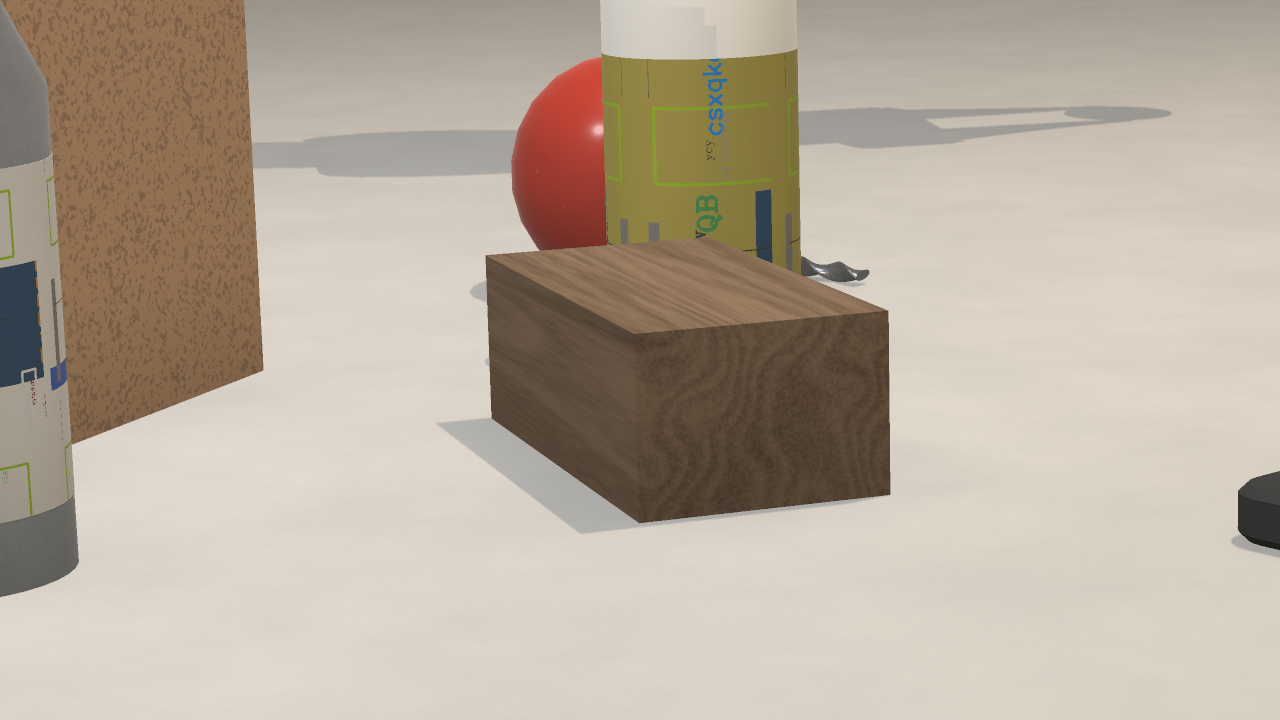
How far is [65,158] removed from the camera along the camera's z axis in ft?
2.347

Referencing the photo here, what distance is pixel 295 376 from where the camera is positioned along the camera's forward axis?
79.9 cm

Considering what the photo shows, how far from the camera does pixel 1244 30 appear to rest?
1.682 meters

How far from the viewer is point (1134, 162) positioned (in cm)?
116.3

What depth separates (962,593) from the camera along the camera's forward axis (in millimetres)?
576

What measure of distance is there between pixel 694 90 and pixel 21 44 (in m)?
0.228

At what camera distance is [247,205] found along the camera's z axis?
0.795 m

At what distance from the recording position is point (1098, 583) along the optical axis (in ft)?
1.905

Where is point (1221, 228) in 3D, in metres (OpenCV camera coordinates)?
(0.196, -0.044, 1.000)

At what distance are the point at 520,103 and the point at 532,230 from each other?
529 millimetres

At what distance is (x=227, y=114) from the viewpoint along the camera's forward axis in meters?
0.783

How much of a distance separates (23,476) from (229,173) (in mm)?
207

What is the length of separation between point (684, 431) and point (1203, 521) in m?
0.111

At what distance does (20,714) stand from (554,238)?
393 mm

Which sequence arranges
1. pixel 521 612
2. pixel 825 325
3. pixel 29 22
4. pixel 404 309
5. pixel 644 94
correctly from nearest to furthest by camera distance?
pixel 521 612
pixel 825 325
pixel 29 22
pixel 644 94
pixel 404 309

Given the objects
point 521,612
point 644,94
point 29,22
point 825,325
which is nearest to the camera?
point 521,612

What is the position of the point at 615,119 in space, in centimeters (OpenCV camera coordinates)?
(-0.7, -6.4, 78.8)

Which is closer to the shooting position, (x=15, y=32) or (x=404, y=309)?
(x=15, y=32)

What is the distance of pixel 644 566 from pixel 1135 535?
10.3cm

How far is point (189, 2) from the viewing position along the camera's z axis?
2.503 feet

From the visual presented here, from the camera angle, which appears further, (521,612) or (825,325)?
(825,325)

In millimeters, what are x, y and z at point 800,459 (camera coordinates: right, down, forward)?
(35, 22, 645)
